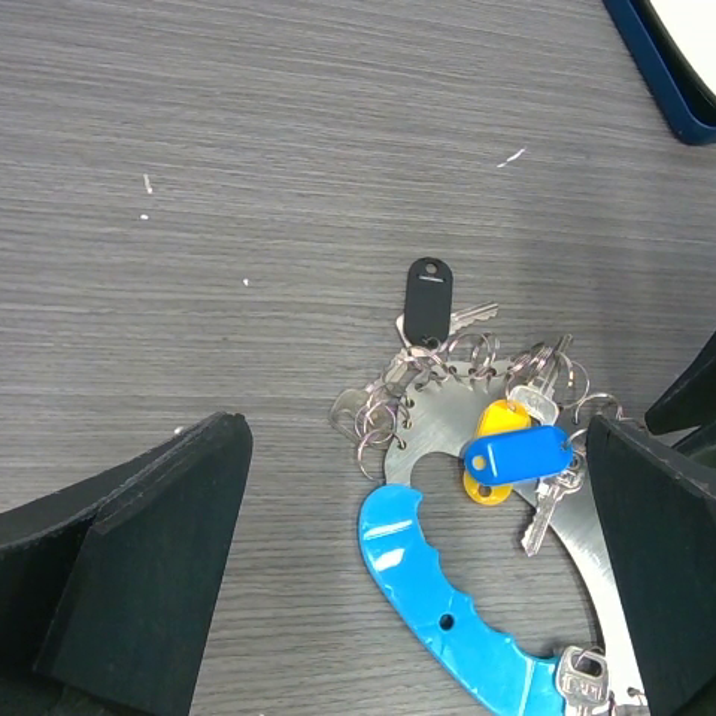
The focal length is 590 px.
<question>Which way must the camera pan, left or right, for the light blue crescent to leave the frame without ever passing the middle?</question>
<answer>Left.</answer>
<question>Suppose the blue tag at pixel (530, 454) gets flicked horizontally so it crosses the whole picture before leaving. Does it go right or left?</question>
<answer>Left.</answer>
